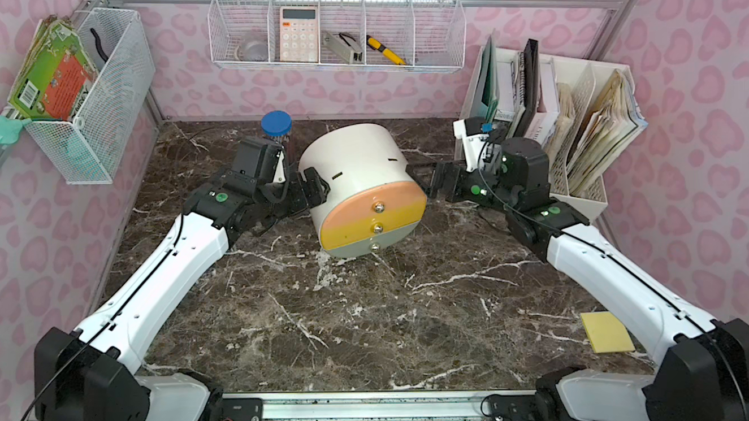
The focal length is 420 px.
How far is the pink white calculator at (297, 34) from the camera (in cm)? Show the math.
Physical size ~ 12.6 cm
Opposite edges: (297, 6), (297, 62)
Apparent size = 62 - 6 = 56 px
Distance = focal length * physical size / apparent size = 420 * 12.6 / 56 = 94.5 cm
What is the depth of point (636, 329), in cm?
47.2
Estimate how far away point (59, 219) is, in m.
0.862
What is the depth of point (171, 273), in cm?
47.0
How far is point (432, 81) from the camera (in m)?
1.182
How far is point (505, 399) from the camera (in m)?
0.766
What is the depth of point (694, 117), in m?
0.831
